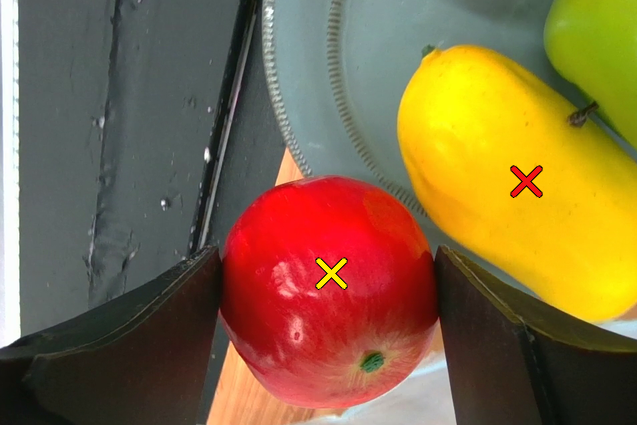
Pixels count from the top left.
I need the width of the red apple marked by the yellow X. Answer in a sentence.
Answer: To fit around the red apple marked by the yellow X, the fingers should spread 2.7 inches.
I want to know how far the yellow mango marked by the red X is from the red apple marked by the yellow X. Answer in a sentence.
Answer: The straight-line distance between the yellow mango marked by the red X and the red apple marked by the yellow X is 2.9 inches.
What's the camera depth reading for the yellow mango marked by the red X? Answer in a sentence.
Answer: Measured from the camera, the yellow mango marked by the red X is 5.6 inches away.
